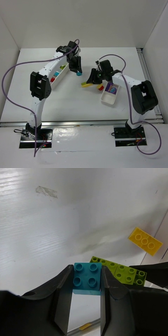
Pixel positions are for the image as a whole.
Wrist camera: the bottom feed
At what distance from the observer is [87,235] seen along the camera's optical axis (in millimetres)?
262

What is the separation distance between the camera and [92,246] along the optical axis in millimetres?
278

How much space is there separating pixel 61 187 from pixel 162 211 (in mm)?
219

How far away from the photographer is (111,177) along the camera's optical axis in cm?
22.0

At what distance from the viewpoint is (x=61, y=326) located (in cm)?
9.0

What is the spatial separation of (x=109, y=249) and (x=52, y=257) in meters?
0.122

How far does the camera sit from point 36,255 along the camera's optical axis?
0.250 metres

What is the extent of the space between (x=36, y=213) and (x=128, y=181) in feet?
0.533

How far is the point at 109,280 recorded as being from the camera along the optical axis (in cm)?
9.7

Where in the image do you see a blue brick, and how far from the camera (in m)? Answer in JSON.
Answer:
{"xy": [87, 278], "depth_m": 0.146}

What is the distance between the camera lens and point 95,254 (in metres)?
0.292

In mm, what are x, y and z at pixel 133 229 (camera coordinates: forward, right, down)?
(289, 107, -48)

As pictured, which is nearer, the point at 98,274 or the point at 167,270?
the point at 98,274

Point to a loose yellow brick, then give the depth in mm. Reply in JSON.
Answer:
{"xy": [145, 241], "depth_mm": 277}

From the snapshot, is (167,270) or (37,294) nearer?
(37,294)

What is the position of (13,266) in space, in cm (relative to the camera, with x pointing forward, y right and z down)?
(24.8, -12.4, 2.5)

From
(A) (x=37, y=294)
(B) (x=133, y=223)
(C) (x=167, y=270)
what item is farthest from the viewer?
(B) (x=133, y=223)

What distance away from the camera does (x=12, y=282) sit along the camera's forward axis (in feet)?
0.867

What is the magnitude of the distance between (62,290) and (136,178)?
0.766 ft
